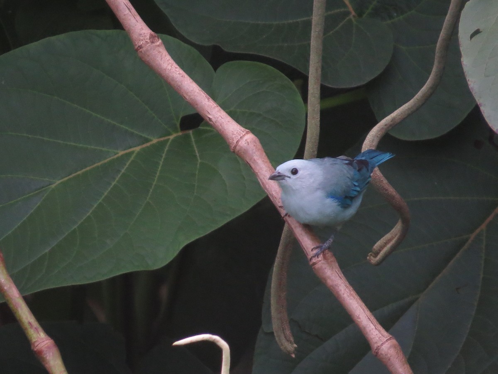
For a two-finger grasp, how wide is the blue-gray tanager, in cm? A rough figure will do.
7
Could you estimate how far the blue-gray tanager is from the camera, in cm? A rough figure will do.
73
